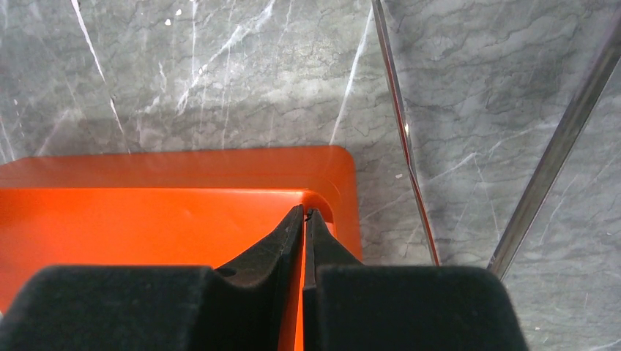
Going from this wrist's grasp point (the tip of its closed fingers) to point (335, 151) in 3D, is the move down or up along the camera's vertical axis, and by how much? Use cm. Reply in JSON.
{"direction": "up", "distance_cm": 3.3}

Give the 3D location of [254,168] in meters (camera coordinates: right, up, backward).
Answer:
(-0.037, 0.003, -0.191)

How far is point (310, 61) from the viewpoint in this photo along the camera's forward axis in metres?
0.192

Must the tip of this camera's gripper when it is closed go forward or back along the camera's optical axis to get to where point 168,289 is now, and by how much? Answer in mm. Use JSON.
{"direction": "back", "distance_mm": 117}

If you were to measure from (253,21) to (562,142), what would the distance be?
19.1cm

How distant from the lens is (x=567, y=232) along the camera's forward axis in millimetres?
193

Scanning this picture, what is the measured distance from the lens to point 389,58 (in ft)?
0.591

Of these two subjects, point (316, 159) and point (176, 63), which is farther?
point (176, 63)

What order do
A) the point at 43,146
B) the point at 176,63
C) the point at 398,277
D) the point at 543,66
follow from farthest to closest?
the point at 43,146, the point at 176,63, the point at 543,66, the point at 398,277

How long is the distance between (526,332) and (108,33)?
0.367 metres

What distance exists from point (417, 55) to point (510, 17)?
0.155ft

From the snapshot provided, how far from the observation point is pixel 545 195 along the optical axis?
0.188 meters

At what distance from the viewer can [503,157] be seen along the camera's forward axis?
0.609ft

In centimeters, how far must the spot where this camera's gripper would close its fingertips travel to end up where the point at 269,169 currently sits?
4.9

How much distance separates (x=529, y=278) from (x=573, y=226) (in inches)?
1.79

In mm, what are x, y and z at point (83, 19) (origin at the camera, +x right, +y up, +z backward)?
(-162, 108, -219)

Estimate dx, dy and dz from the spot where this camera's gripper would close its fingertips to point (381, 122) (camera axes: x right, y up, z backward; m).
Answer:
(0.046, 0.050, -0.046)

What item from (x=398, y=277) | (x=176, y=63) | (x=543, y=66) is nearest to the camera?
(x=398, y=277)

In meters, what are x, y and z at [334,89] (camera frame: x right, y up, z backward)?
(0.011, 0.052, -0.195)

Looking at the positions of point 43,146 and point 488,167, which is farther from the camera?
point 43,146

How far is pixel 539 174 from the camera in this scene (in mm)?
184

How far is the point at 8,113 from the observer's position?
0.898 feet

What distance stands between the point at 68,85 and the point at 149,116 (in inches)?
2.89

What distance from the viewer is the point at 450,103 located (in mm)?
181

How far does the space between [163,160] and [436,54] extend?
19.4 cm

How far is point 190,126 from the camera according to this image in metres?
0.232
